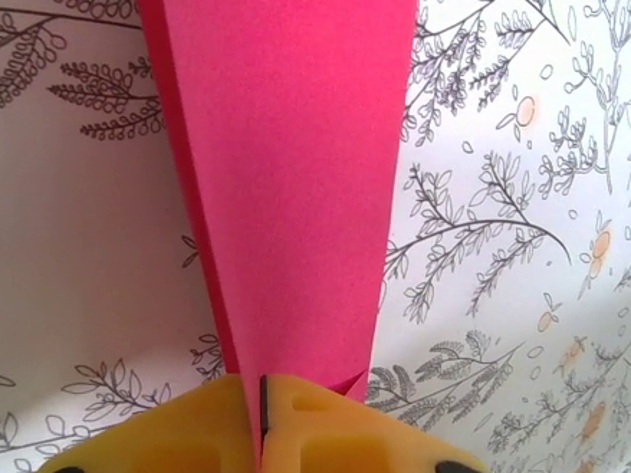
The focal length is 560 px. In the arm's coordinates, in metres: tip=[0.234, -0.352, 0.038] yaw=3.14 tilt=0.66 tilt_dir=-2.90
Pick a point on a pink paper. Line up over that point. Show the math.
Pink paper: pixel (278, 2)
Going straight down, the gripper lands at: (187, 341)
Offset right in the picture ≈ 0.020 m
Offset up in the picture ≈ 0.064 m
Picture right, in the arm's axes = (cos(yaw), sin(yaw)) = (cos(3.14), sin(3.14)) = (-1.000, 0.002)
Picture up, in the arm's axes = (-sin(yaw), cos(yaw)) = (-0.002, -1.000)
Move = offset right × picture right + offset up × picture up = 0.020 × (-1.000, 0.002) + 0.064 × (-0.002, -1.000) = (-0.020, -0.064) m
New position = tip + move = (0.234, -0.352) + (-0.020, -0.064) = (0.214, -0.416) m
Distance to move = √((-0.020)² + (-0.064)²) = 0.067 m
Already lined up (within 0.02 m)? 0.067 ≥ 0.02, so no
